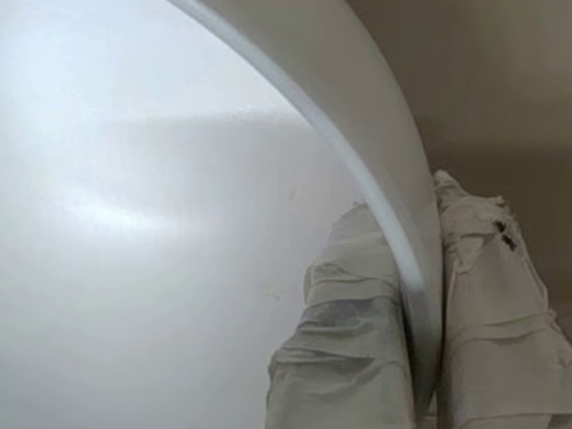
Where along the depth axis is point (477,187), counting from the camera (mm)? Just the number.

166

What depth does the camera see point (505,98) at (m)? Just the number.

0.152

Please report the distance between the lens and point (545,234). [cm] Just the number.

17.1

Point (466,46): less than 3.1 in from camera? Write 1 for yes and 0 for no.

0

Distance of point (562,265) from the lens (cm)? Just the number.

17.5

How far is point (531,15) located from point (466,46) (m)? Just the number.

0.013

